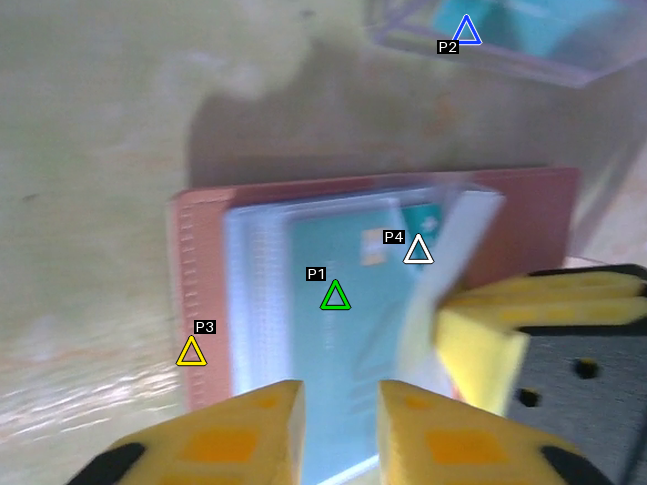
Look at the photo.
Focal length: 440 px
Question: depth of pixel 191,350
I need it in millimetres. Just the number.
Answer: 118

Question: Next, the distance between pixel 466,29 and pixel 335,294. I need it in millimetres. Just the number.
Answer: 90

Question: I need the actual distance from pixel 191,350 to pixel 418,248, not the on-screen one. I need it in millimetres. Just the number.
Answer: 72

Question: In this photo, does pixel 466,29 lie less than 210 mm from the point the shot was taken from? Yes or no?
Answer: yes

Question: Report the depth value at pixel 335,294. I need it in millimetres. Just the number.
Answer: 124

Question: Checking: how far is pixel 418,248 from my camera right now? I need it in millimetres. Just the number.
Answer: 133

